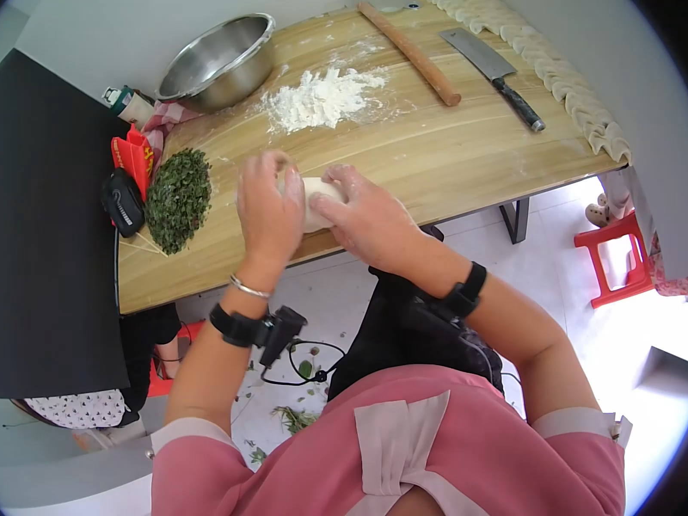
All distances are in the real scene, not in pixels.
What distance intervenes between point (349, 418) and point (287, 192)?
25.2 cm

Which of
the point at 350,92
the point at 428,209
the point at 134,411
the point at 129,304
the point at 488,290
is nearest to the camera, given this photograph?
the point at 488,290

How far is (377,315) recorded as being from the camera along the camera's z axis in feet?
1.695

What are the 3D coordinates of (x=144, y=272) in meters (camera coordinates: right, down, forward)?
(-0.403, 0.030, 0.426)

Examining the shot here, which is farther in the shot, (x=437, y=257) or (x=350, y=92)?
(x=350, y=92)

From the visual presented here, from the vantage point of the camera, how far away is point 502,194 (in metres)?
0.309

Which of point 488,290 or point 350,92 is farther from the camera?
point 350,92

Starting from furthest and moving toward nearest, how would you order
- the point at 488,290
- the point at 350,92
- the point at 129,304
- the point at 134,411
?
the point at 134,411 → the point at 129,304 → the point at 350,92 → the point at 488,290

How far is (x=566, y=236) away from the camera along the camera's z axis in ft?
2.693

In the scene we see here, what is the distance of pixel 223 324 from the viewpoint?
0.845 feet

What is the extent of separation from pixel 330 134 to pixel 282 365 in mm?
958

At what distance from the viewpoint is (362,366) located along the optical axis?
0.488 meters

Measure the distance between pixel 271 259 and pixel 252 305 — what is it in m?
0.054

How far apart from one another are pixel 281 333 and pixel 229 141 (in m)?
0.369

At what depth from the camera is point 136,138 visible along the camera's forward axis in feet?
1.307

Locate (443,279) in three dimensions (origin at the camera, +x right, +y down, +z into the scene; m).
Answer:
(0.106, 0.023, 0.268)

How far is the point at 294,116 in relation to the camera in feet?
1.302

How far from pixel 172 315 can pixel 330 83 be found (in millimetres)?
1005

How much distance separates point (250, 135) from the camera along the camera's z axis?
0.420 meters

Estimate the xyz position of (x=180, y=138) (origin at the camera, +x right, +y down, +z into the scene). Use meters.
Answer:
(-0.365, -0.276, 0.475)

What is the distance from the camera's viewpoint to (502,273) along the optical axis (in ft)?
2.910

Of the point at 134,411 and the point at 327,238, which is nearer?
the point at 327,238

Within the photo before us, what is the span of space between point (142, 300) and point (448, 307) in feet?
1.780
